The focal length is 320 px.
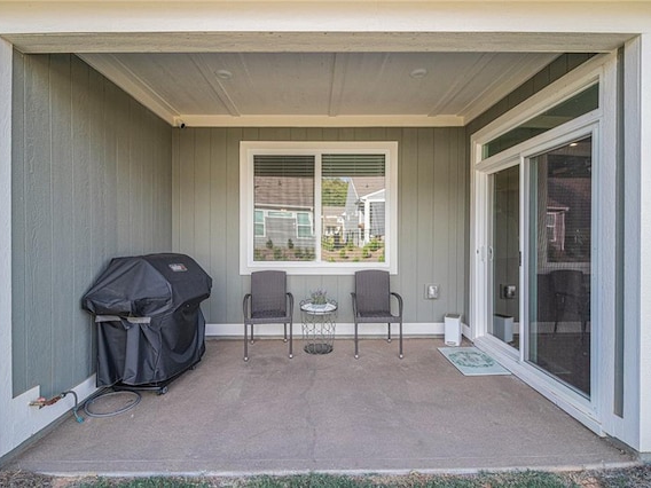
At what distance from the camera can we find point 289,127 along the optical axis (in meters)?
3.96

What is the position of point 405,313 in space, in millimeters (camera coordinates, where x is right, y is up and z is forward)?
(974, -855, 4010)

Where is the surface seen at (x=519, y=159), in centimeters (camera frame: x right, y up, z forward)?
(177, 77, 300)

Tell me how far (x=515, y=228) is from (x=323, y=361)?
90.2 inches

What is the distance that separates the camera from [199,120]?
3.89 m

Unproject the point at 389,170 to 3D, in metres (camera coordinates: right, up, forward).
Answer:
(0.78, 0.92, 4.02)

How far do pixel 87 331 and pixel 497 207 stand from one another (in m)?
4.01

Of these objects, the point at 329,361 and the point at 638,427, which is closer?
the point at 638,427

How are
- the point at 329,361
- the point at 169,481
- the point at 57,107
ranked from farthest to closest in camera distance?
the point at 329,361 → the point at 57,107 → the point at 169,481

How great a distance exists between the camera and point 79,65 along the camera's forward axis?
94.3 inches

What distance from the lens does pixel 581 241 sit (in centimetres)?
233

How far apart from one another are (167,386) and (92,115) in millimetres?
2303

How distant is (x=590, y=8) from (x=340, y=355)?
3.23m

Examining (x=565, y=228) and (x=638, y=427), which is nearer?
(x=638, y=427)

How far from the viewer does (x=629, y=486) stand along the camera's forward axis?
169 centimetres

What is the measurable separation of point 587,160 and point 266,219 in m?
3.09

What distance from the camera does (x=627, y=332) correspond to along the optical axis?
1.93 metres

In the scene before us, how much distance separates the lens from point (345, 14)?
5.81 feet

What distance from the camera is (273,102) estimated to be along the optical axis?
11.4ft

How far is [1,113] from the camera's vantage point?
5.87 feet

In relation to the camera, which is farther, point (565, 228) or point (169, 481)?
point (565, 228)

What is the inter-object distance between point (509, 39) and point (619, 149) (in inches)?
37.0

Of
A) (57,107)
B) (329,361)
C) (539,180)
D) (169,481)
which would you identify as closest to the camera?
(169,481)
